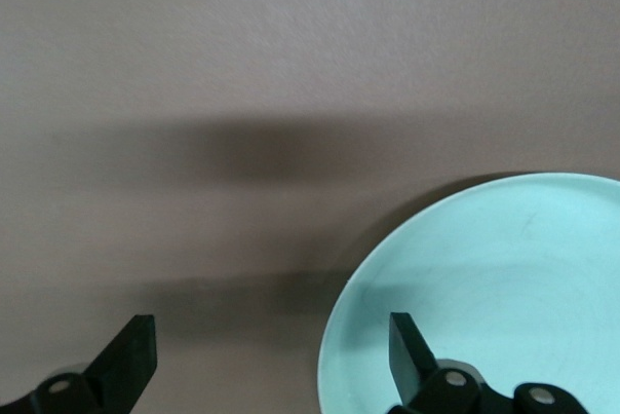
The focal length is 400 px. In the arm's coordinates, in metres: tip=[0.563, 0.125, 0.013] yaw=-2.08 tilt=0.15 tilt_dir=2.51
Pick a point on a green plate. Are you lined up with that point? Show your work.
Green plate: pixel (500, 292)
Going straight down, the gripper lands at: (276, 291)
Gap right in the picture ≈ 0.102 m
Gap up in the picture ≈ 0.001 m
Picture right, in the arm's axes = (cos(yaw), sin(yaw)) = (cos(-2.08), sin(-2.08)) = (-0.487, -0.873)
Picture up, in the arm's axes = (-sin(yaw), cos(yaw)) = (0.873, -0.487)
Move = gap right × picture right + gap up × picture up = 0.102 × (-0.487, -0.873) + 0.001 × (0.873, -0.487) = (-0.049, -0.090) m
Goal = tip + move = (0.563, 0.125) + (-0.049, -0.090) = (0.514, 0.035) m
Distance to move = √((-0.049)² + (-0.090)²) = 0.102 m
Lined up (within 0.02 m)? 0.102 ≥ 0.02, so no
